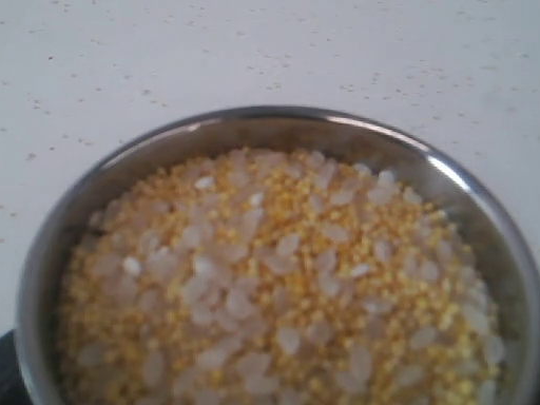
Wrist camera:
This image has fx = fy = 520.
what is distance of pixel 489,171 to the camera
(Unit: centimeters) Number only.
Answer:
20.0
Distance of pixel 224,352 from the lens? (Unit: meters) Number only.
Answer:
0.075
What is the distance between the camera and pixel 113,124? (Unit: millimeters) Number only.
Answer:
223
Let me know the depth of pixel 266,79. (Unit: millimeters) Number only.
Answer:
248
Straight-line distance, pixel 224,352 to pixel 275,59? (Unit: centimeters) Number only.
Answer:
20.8
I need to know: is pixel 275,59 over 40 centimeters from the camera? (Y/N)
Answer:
N
